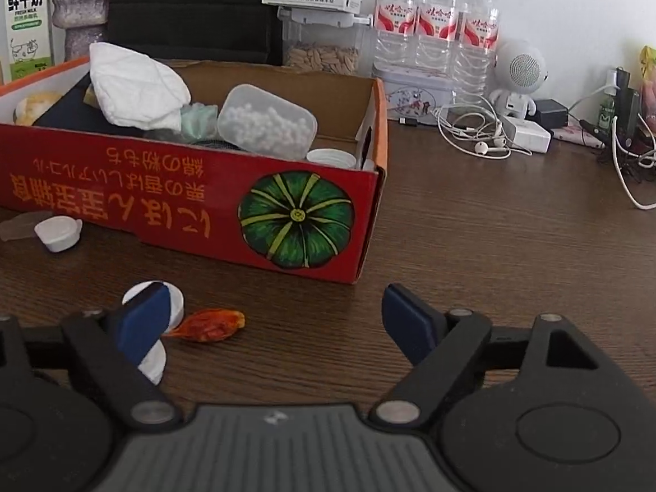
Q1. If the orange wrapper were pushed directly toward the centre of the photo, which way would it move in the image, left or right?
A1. Right.

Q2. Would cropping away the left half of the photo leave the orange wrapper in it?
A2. No.

